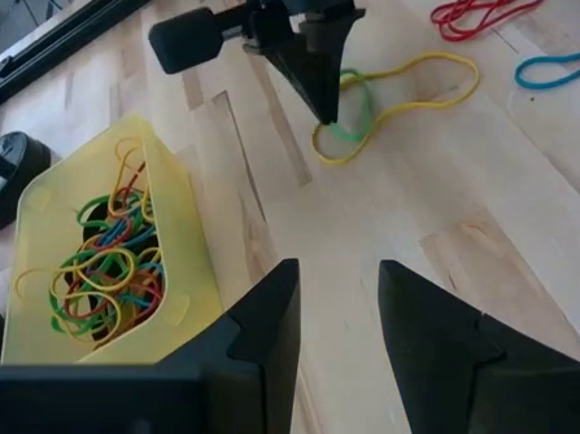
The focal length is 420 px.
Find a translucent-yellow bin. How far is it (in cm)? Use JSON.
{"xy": [78, 180], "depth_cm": 35.9}
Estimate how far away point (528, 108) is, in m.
0.261
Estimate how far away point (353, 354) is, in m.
0.234
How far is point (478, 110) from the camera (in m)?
0.276
